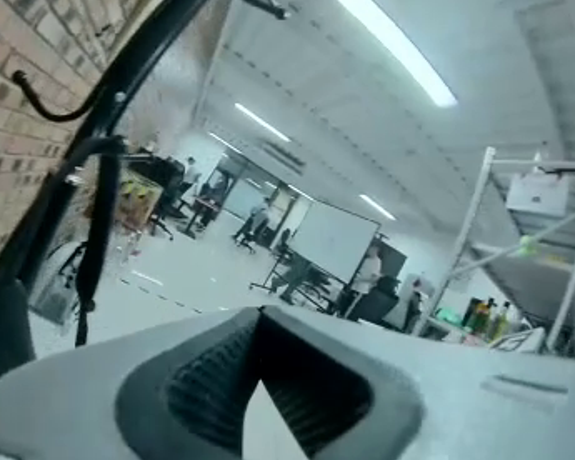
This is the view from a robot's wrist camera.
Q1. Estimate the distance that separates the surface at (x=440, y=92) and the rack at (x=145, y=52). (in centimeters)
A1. 198.3 cm

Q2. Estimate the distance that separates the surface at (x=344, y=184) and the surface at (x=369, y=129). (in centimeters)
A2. 124.6 cm

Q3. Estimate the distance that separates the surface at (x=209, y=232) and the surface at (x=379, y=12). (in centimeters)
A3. 360.5 cm

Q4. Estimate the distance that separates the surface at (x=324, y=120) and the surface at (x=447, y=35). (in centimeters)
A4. 248.4 cm

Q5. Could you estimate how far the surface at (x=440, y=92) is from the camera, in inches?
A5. 60.3 in

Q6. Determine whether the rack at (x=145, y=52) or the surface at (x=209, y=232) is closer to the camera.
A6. The rack at (x=145, y=52)

